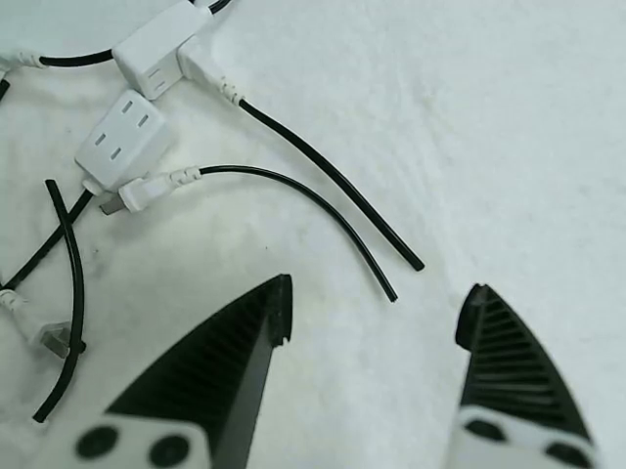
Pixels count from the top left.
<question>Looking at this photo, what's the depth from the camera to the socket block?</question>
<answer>It's roughly 22.4cm from the lens.</answer>
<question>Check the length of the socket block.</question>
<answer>Somewhere around 4.8cm.</answer>
